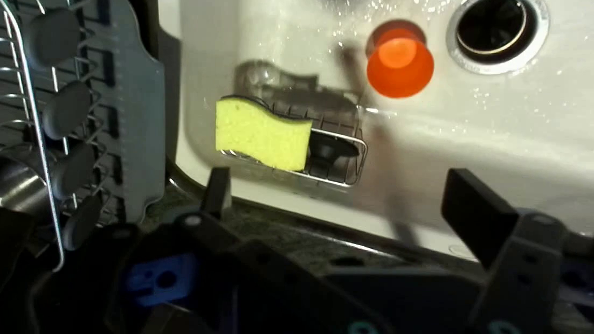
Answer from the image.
If the robot picked up the yellow sponge, it would carry it to the drain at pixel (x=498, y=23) by moving it to the right in the frame.
In the photo, the yellow sponge appears, relative to the orange cup, more to the left.
